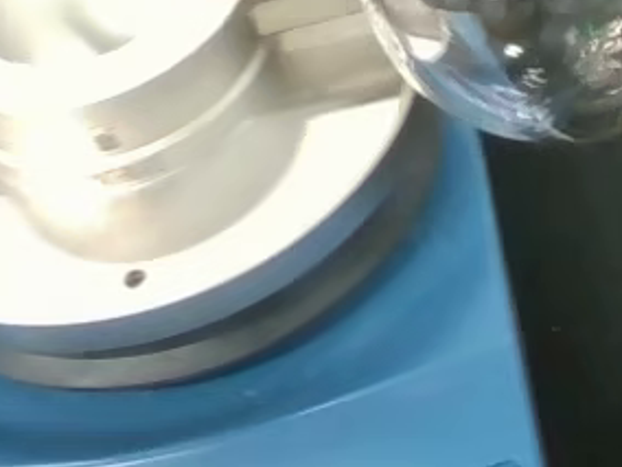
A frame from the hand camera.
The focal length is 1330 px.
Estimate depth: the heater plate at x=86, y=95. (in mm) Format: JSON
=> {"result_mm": 282}
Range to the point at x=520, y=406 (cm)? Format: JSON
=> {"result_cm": 28.0}
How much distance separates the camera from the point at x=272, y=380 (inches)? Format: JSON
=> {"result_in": 11.7}
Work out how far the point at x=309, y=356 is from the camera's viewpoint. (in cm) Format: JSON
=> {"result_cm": 30.1}
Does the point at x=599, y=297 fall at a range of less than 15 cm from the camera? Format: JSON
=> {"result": false}
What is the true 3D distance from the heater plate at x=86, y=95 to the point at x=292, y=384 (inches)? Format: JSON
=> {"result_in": 3.0}
